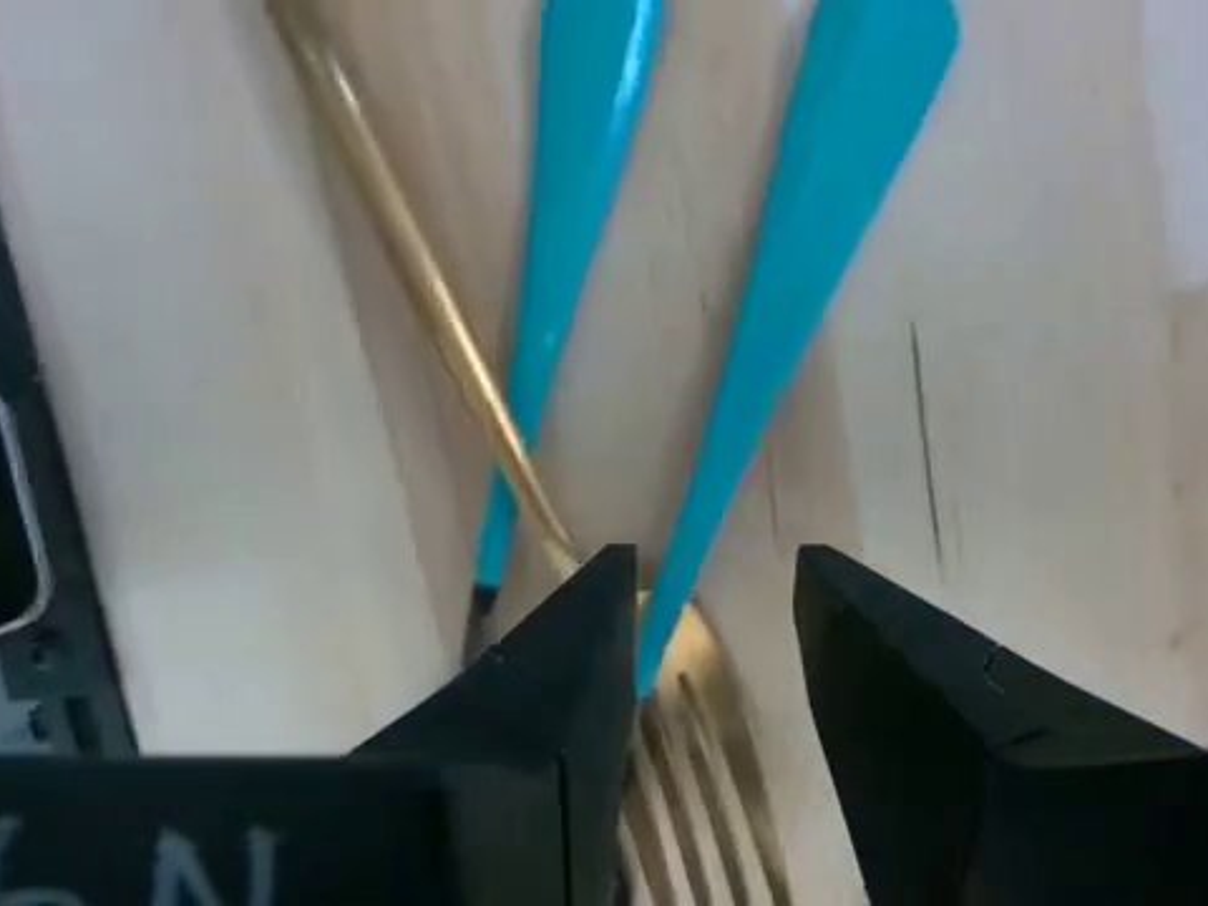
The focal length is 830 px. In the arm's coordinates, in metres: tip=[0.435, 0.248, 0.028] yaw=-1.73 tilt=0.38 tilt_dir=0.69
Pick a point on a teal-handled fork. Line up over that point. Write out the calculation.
Teal-handled fork: at (794, 278)
Spot straight below the gripper: (762, 557)
Error right in the image ≈ 0.004 m
Error up in the image ≈ 0.042 m
Image right, in the arm's axes = (cos(yaw), sin(yaw)) = (cos(-1.73), sin(-1.73)) = (-0.159, -0.987)
Image up, in the arm's axes = (-sin(yaw), cos(yaw)) = (0.987, -0.159)
Move = error right × image right + error up × image up = 0.004 × (-0.159, -0.987) + 0.042 × (0.987, -0.159) = (0.041, -0.011) m
Goal = tip + move = (0.435, 0.248) + (0.041, -0.011) = (0.476, 0.237) m
Distance to move = √(0.041² + (-0.011)²) = 0.042 m
Already lined up (within 0.02 m)? 0.042 ≥ 0.02, so no
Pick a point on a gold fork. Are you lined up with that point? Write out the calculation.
Gold fork: at (424, 270)
Spot straight below the gripper: (762, 557)
Error right in the image ≈ -0.055 m
Error up in the image ≈ 0.045 m
Image right, in the arm's axes = (cos(yaw), sin(yaw)) = (cos(-1.73), sin(-1.73)) = (-0.159, -0.987)
Image up, in the arm's axes = (-sin(yaw), cos(yaw)) = (0.987, -0.159)
Move = error right × image right + error up × image up = -0.055 × (-0.159, -0.987) + 0.045 × (0.987, -0.159) = (0.053, 0.047) m
Goal = tip + move = (0.435, 0.248) + (0.053, 0.047) = (0.488, 0.295) m
Distance to move = √(0.053² + 0.047²) = 0.071 m
Lined up (within 0.02 m)? 0.071 ≥ 0.02, so no
